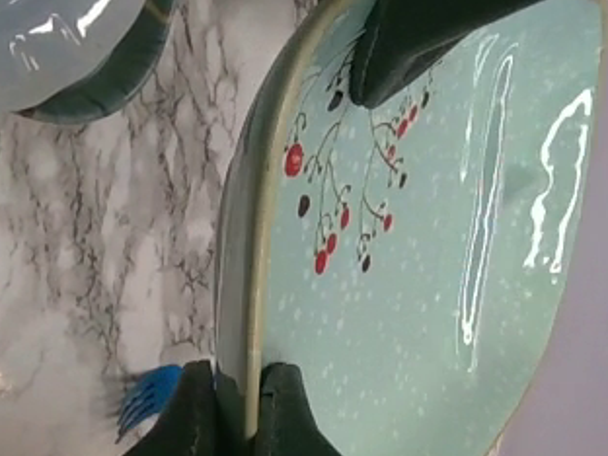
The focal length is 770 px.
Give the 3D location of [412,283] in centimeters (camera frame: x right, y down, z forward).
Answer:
(2.8, 1.5, 20.1)

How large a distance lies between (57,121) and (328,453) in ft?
0.727

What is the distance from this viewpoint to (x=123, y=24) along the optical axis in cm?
28.9

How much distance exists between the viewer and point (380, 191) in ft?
0.572

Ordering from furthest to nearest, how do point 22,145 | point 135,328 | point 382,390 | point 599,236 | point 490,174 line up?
point 599,236, point 135,328, point 22,145, point 490,174, point 382,390

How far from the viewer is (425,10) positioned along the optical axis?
10.6 centimetres

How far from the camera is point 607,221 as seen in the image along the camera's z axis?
649mm

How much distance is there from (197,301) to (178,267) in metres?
0.023

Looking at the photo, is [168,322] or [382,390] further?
[168,322]

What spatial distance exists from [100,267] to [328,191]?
0.690ft

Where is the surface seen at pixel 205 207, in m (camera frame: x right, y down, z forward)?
(-0.048, -0.010, 0.374)

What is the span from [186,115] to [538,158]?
6.48 inches

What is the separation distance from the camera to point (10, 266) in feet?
0.998

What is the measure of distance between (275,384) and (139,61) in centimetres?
21.5

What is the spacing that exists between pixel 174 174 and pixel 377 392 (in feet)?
0.629

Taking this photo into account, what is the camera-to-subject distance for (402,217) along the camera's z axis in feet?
0.616

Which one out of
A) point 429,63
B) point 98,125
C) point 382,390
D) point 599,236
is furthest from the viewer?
point 599,236

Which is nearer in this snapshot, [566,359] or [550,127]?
[550,127]

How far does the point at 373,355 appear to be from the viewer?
0.187 metres

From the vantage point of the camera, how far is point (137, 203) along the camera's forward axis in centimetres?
34.4

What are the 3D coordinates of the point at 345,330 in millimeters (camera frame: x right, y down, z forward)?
(9, 23, 171)

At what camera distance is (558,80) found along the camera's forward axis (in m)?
0.250

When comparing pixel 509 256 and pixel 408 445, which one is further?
pixel 509 256
